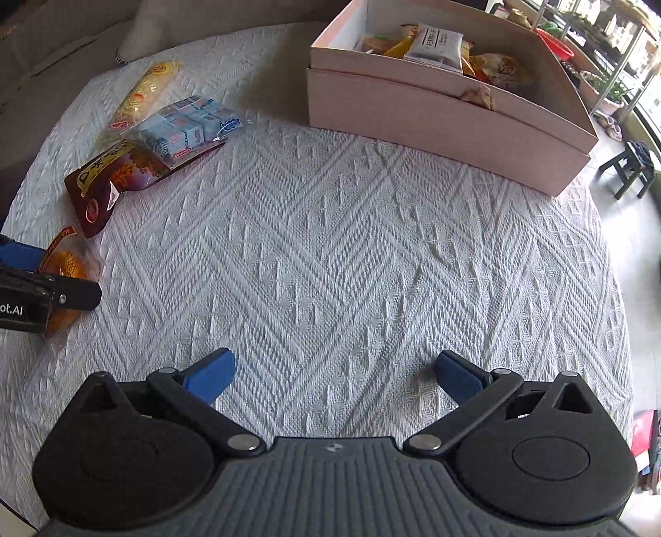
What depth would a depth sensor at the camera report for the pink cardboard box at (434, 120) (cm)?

17.5 centimeters

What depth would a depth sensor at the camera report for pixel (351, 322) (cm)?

16.1 centimeters

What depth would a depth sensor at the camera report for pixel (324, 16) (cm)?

26.3 centimeters

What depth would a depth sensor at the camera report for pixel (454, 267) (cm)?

17.3 centimeters

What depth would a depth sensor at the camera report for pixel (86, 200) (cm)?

17.1 centimeters

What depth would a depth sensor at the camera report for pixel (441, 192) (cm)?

19.2 centimeters

